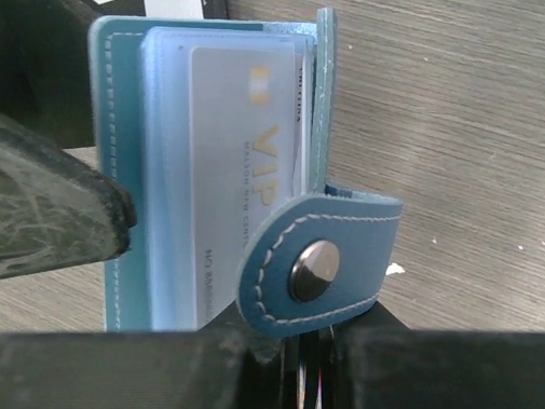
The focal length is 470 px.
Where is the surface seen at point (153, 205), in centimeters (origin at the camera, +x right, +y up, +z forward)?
(-2.7, 0.0, 11.1)

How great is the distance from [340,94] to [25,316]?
0.830ft

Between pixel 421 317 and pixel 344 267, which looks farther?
pixel 421 317

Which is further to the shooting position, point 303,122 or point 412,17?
point 412,17

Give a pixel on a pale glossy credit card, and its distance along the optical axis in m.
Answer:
(234, 126), 0.108 m

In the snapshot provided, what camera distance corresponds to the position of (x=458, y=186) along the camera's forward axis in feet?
0.809

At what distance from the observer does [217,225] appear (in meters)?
0.114

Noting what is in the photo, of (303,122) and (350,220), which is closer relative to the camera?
(350,220)

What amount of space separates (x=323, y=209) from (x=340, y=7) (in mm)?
235

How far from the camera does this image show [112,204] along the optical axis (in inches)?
3.19

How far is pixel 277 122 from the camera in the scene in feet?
0.354

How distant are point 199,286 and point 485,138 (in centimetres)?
19.3

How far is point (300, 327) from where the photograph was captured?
0.247 ft

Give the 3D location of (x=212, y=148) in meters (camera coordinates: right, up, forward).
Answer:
(-0.013, 0.013, 0.109)

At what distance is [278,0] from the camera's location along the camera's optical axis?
0.285m

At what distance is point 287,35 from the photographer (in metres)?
0.104

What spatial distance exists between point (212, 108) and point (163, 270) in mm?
40

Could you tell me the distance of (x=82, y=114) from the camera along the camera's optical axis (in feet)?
0.512
